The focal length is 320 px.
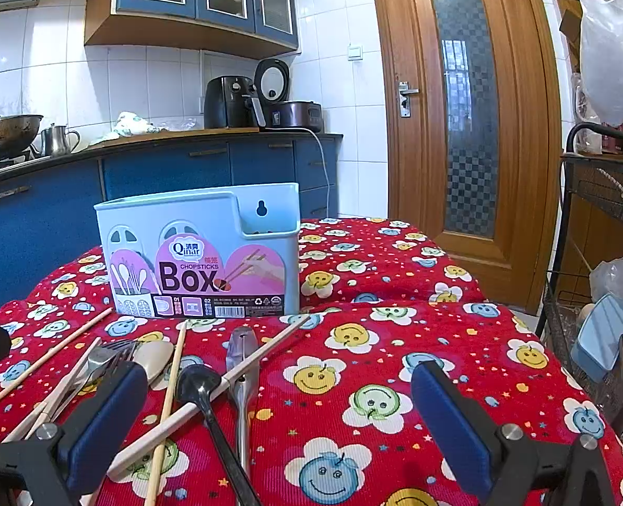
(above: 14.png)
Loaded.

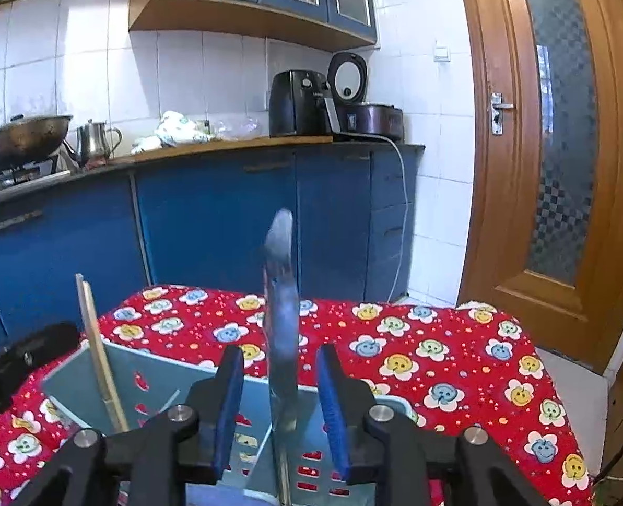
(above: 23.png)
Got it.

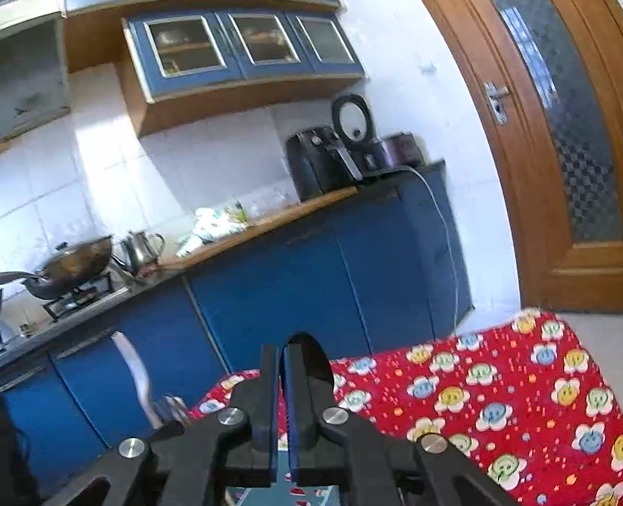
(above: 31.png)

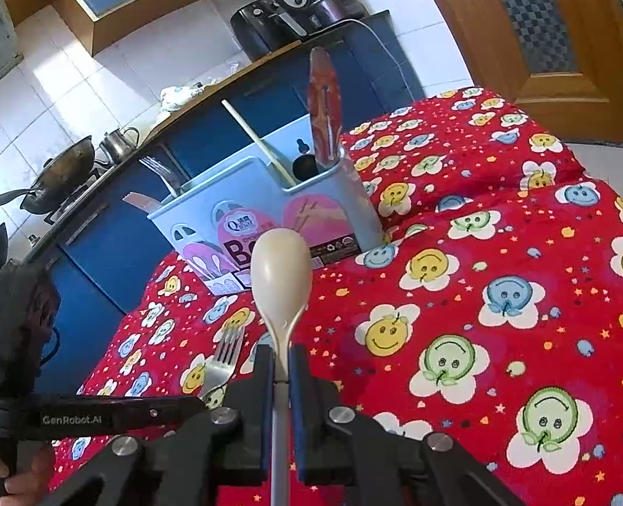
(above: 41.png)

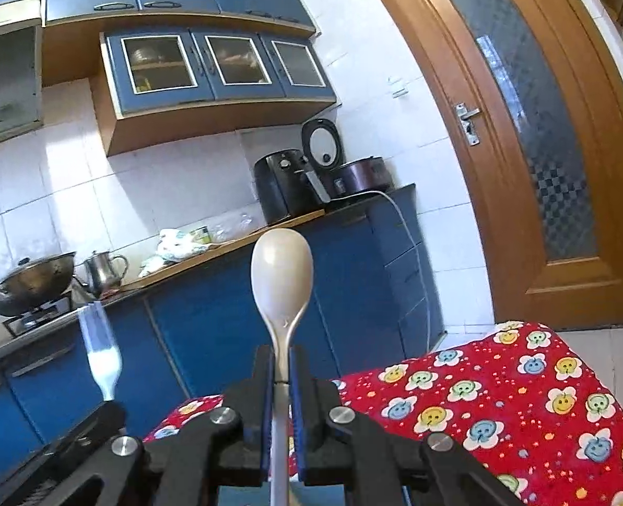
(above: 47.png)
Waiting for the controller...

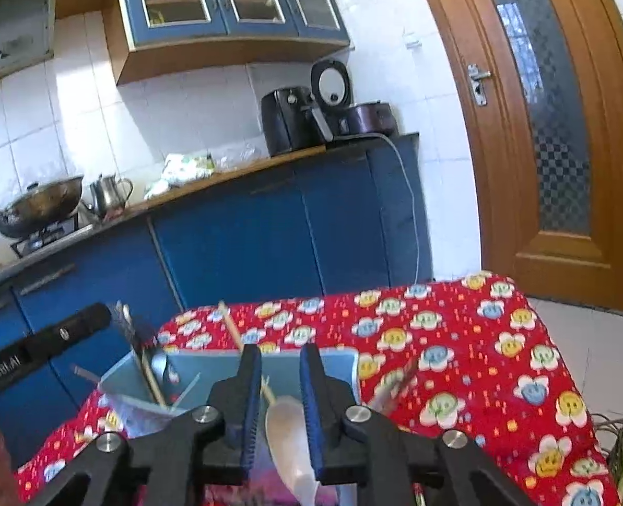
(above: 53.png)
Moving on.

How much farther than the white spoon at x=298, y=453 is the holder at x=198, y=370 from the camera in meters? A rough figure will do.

approximately 0.08 m

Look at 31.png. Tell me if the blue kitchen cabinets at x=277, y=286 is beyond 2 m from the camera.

no

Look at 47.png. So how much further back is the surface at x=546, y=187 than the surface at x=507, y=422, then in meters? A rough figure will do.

approximately 0.79 m

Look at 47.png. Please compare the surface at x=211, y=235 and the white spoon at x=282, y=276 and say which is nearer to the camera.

the white spoon at x=282, y=276

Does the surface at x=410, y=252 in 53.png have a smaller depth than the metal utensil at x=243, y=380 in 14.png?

no

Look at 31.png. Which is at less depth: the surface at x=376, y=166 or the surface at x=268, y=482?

the surface at x=268, y=482

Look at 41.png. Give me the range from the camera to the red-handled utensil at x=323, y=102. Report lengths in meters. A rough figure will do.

approximately 0.18 m

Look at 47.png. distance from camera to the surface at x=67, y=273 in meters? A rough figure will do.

approximately 0.69 m

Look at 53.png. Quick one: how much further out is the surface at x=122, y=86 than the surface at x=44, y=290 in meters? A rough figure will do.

approximately 0.48 m

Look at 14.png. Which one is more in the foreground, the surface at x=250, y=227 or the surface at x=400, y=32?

the surface at x=250, y=227

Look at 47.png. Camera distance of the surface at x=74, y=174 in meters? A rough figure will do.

approximately 0.95 m

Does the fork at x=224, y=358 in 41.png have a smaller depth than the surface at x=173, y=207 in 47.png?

yes

